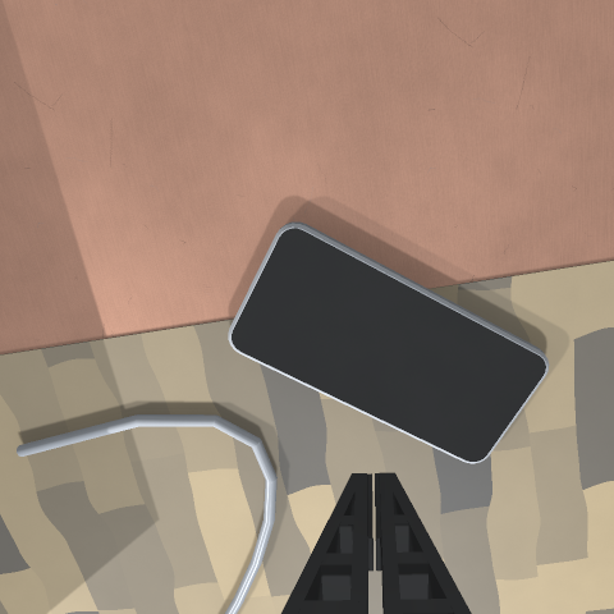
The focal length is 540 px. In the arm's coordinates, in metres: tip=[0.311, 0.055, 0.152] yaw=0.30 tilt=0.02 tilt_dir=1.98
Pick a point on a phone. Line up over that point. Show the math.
Phone: pixel (384, 344)
Spot straight below the gripper: (371, 345)
Error right in the picture ≈ 0.006 m
Error up in the picture ≈ 0.001 m
Picture right, in the arm's axes = (cos(yaw), sin(yaw)) = (cos(0.30), sin(0.30)) = (0.955, 0.296)
Picture up, in the arm's axes = (-sin(yaw), cos(yaw)) = (-0.296, 0.955)
Move = error right × picture right + error up × picture up = 0.006 × (0.955, 0.296) + 0.001 × (-0.296, 0.955) = (0.005, 0.003) m
New position = tip + move = (0.311, 0.055) + (0.005, 0.003) = (0.316, 0.058) m
Distance to move = √(0.005² + 0.003²) = 0.006 m
Lined up to begin with (within 0.02 m)? 0.006 < 0.02, so yes
